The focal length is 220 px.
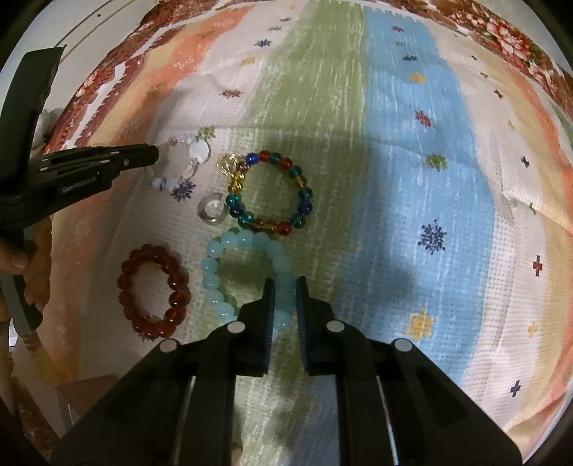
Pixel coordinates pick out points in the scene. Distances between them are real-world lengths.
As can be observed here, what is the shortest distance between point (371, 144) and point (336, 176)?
0.134ft

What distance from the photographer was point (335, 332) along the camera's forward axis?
7.5 cm

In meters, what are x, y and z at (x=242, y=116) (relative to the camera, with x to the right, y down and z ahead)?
(-0.039, -0.103, 0.176)

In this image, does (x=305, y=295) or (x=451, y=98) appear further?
(x=451, y=98)

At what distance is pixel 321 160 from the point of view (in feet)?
0.498

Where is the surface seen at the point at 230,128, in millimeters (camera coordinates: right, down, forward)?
(-49, -91, 173)

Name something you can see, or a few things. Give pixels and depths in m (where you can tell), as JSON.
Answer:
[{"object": "light blue bead bracelet", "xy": [229, 243]}, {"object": "cloth", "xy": [412, 161], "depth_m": 0.141}, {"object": "multicoloured bead bracelet", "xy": [272, 194]}, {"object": "clear ring", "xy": [212, 210]}, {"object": "dark red bead bracelet", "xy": [154, 290]}]

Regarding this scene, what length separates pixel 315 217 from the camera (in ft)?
0.465

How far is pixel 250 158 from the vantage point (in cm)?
16.0

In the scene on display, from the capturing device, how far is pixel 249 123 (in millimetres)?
172

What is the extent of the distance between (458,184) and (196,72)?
0.315m

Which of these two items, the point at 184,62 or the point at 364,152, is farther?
the point at 184,62

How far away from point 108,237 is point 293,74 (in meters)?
0.248

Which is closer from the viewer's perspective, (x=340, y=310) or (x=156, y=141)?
(x=340, y=310)

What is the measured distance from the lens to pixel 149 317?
138mm

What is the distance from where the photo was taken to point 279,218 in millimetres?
145

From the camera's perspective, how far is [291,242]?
5.50 inches

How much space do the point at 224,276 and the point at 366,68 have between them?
0.243 m
